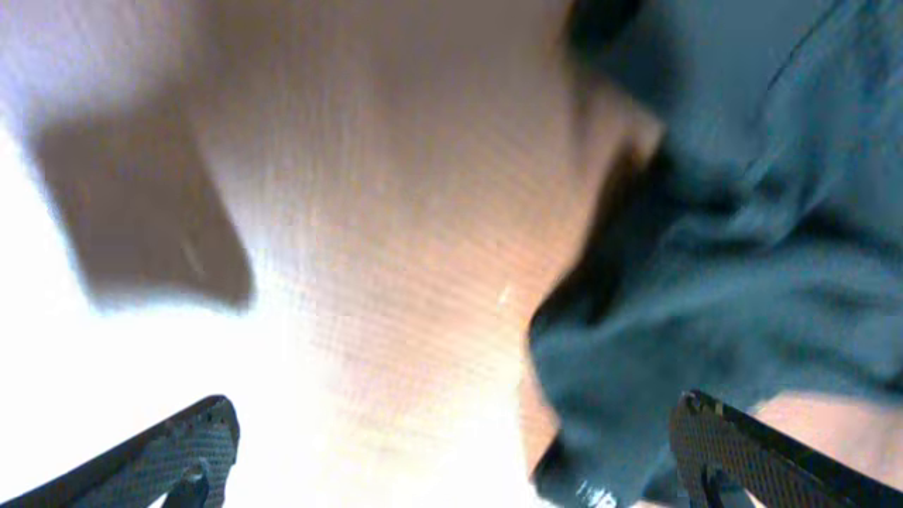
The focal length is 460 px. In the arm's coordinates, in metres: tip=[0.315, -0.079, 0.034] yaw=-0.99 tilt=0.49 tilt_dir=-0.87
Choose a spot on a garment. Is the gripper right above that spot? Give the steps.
Garment: at (754, 182)
Spot straight below the gripper: (376, 314)
Gap right in the image ≈ 0.151 m
Gap up in the image ≈ 0.026 m
Image right, in the arm's axes = (cos(yaw), sin(yaw)) = (cos(-0.99), sin(-0.99)) = (0.549, -0.836)
Image up, in the arm's axes = (-sin(yaw), cos(yaw)) = (0.836, 0.549)
Move = gap right × image right + gap up × image up = 0.151 × (0.549, -0.836) + 0.026 × (0.836, 0.549) = (0.105, -0.112) m
New position = tip + move = (0.315, -0.079) + (0.105, -0.112) = (0.420, -0.191) m
Distance to move = √(0.105² + (-0.112)²) = 0.154 m
Lined up (within 0.02 m)? 0.154 ≥ 0.02, so no
